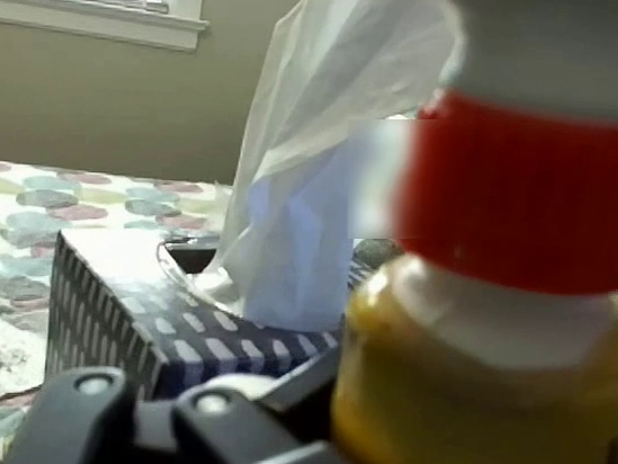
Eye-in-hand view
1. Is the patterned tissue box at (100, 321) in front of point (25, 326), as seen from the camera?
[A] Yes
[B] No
[A] Yes
